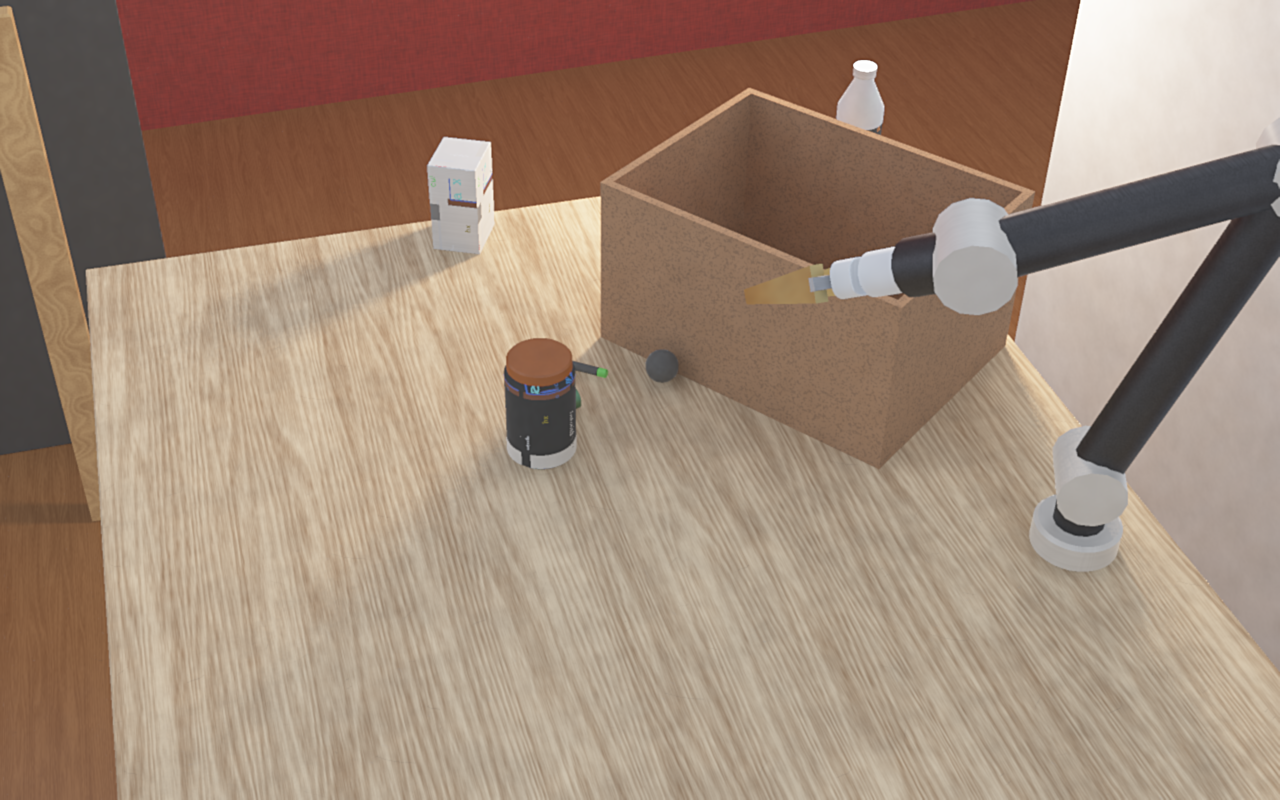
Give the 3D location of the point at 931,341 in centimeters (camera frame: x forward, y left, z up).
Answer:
(179.4, -32.1, 6.4)

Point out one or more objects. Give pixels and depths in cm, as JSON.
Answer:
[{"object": "box", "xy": [461, 195], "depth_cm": 209.8}]

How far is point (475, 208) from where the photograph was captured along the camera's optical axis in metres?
2.106

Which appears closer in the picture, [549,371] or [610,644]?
[610,644]

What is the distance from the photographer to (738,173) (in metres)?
2.105

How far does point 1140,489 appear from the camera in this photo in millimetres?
2389

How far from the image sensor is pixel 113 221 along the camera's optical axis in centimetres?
297.6

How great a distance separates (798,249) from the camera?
213.0 cm

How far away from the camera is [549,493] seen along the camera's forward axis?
178.0 cm

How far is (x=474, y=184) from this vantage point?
2.084 metres

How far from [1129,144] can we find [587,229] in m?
0.764

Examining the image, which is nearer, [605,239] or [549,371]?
[549,371]

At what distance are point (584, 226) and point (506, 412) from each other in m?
0.495

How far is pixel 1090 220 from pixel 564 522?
0.652 m

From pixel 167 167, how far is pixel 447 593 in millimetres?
2744

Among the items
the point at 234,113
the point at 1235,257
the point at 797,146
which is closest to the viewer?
the point at 1235,257

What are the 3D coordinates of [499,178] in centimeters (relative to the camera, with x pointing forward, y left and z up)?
(407.6, 35.2, 55.5)

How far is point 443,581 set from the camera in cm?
167.1
